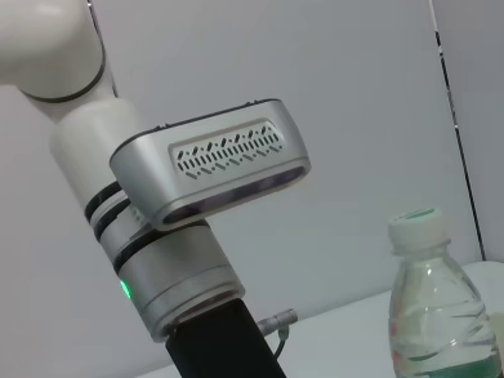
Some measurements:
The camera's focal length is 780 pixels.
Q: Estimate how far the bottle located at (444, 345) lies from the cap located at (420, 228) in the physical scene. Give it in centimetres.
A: 6
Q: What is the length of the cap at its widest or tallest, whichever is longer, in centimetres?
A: 3
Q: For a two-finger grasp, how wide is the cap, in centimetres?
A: 2
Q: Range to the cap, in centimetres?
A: 42
